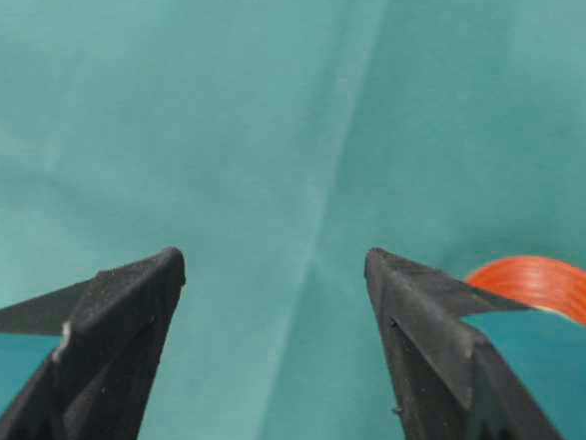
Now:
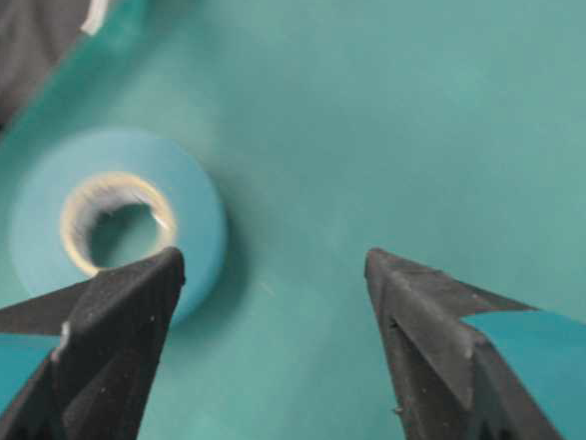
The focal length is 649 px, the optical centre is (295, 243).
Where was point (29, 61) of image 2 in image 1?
out of view
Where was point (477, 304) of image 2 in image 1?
on the gripper
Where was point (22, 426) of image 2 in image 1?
on the gripper
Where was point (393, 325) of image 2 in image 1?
on the gripper
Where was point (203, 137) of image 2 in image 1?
out of view
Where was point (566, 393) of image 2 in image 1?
on the gripper
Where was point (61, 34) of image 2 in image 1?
out of view
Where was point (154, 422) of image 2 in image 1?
out of view
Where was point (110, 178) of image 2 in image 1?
out of view
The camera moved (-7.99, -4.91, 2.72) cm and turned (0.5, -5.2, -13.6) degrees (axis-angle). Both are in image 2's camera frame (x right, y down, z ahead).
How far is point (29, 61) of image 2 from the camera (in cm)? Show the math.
Match in image 1: out of view, so can't triangulate
Estimated depth ≈ 54.3 cm
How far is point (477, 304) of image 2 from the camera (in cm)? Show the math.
Match in image 1: it moves with the camera, so can't triangulate
Estimated depth ≈ 10.7 cm
